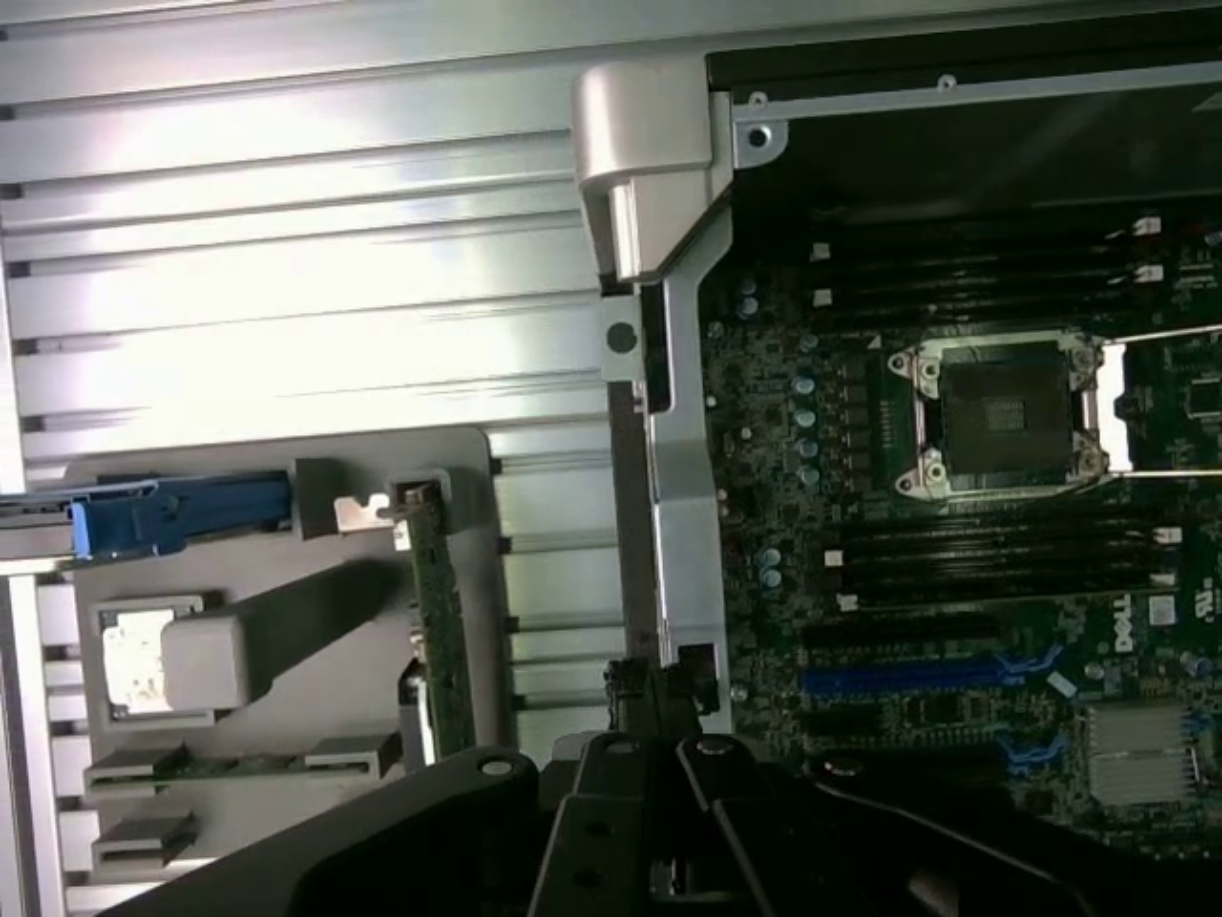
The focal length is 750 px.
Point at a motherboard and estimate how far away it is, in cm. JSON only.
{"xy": [965, 415], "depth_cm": 34.2}
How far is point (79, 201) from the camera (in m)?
0.383
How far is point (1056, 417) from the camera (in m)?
0.340
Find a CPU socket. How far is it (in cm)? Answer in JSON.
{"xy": [1003, 402], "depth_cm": 34.2}
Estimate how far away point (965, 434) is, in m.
0.342
